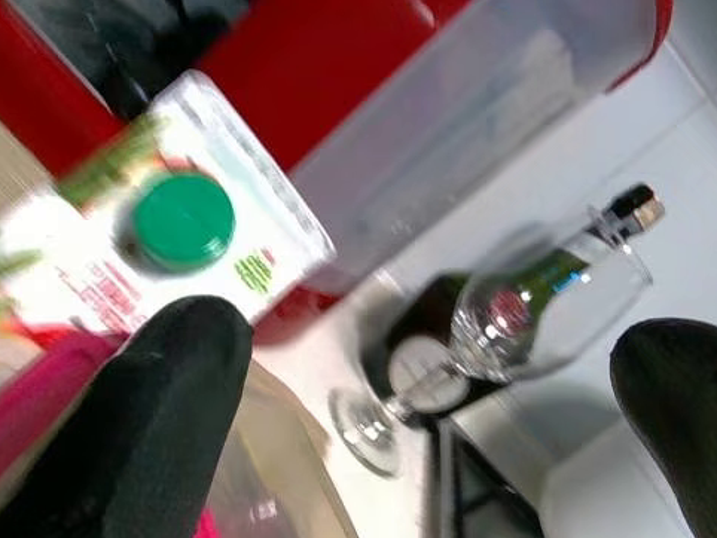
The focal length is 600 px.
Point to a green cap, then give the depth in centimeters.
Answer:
(185, 222), 17.0 centimeters

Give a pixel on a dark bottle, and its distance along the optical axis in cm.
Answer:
(414, 358), 41.9 cm

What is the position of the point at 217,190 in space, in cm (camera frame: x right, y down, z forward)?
(-4.0, -2.2, 17.5)

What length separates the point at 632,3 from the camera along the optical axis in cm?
25.9

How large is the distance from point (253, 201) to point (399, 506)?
25.2 centimetres

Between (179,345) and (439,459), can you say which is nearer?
(179,345)

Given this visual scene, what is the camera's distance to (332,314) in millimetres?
469

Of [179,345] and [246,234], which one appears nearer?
[179,345]

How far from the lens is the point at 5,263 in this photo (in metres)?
0.167

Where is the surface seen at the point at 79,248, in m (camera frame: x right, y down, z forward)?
(-0.079, -0.006, 0.174)

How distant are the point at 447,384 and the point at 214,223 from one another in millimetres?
272

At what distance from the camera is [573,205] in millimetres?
502

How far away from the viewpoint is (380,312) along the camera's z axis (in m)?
0.506

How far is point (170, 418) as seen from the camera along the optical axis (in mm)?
70

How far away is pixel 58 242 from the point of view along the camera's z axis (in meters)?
0.171

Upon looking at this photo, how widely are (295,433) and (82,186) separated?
0.189 meters

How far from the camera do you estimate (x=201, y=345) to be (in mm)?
84

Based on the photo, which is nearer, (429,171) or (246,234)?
(246,234)

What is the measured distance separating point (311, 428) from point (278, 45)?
0.201m
